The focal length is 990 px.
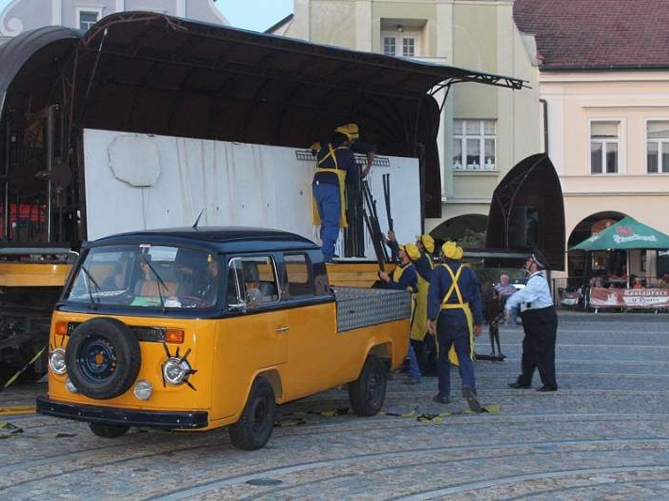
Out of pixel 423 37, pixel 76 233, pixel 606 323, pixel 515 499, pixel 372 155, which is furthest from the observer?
pixel 423 37

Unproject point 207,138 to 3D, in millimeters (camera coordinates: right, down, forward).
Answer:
(-1767, -1558, 13857)

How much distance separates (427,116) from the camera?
55.5ft

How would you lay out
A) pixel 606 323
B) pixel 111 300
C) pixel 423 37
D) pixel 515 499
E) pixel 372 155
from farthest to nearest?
1. pixel 423 37
2. pixel 606 323
3. pixel 372 155
4. pixel 111 300
5. pixel 515 499

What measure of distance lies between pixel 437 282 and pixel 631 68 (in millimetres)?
25886

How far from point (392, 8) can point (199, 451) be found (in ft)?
89.4

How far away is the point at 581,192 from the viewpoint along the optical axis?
34837 mm

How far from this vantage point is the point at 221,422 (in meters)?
7.96

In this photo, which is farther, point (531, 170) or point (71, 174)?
point (531, 170)

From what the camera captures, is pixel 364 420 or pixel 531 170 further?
pixel 531 170

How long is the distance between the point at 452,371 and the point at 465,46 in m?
21.6

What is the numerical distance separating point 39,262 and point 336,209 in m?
4.88

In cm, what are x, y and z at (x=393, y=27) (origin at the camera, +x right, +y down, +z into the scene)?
(206, -776, 3457)

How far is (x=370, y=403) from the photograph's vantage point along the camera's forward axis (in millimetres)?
10659

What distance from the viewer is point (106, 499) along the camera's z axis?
7.09 meters

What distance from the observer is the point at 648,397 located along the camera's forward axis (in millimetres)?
12074

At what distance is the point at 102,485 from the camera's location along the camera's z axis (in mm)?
7493

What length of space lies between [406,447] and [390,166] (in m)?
7.89

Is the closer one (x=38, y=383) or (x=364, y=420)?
(x=364, y=420)

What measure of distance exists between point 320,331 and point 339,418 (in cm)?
147

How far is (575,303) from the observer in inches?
1281

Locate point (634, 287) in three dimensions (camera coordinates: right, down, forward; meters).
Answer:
(9.72, 1.19, 32.04)

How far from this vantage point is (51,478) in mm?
7680
